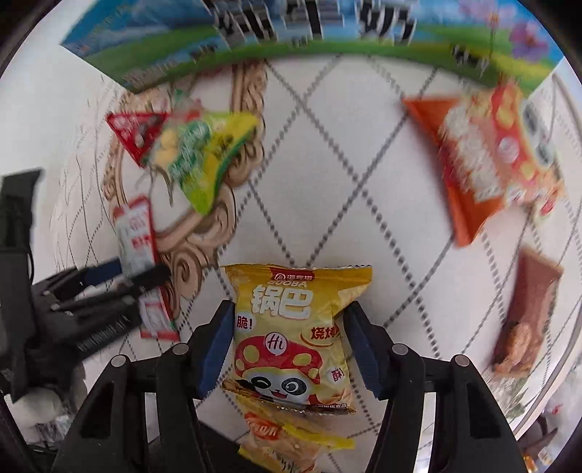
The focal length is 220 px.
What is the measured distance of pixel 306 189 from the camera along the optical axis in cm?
13.1

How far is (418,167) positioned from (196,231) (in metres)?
0.159

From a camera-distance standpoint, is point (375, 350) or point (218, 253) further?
point (218, 253)

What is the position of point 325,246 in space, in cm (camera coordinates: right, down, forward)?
(2.0, 0.0, 12.7)

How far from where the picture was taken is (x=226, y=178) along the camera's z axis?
14.8cm

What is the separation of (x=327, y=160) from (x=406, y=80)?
8.3 centimetres

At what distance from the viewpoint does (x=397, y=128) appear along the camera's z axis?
110 millimetres

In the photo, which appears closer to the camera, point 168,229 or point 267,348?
point 267,348

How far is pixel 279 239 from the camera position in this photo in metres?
0.137

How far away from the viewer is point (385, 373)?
0.061m

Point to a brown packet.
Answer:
(527, 313)

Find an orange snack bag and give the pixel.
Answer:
(491, 156)

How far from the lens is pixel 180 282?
0.171 meters

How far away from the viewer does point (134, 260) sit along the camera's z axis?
0.568 feet

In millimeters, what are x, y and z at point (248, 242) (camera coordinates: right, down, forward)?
(-26, -2, 145)

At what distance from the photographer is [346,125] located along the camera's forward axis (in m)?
0.121

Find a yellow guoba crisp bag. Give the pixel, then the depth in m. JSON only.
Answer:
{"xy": [291, 328], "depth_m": 0.093}

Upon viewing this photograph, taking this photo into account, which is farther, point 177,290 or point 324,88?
point 177,290

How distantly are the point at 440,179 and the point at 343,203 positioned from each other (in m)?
0.060

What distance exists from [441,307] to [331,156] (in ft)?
0.365
